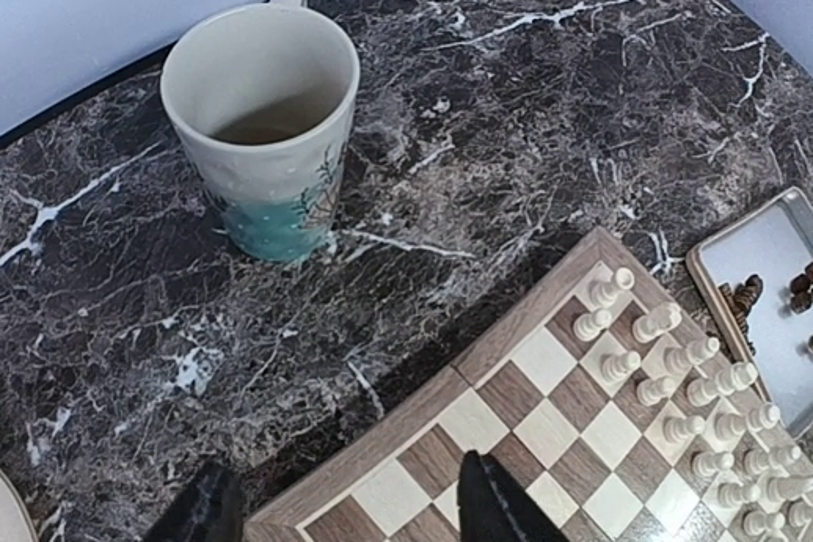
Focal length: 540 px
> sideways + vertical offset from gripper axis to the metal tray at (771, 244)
0.358 meters to the right, 0.089 meters down
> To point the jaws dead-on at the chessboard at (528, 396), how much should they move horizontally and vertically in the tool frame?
0.102 meters to the right, 0.124 meters down
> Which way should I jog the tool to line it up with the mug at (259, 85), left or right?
left
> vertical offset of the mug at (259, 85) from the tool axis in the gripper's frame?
0.025 meters up
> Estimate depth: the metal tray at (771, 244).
approximately 0.348 meters
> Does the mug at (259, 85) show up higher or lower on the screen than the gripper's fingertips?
higher
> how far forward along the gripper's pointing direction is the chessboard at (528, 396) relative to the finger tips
approximately 0.143 meters
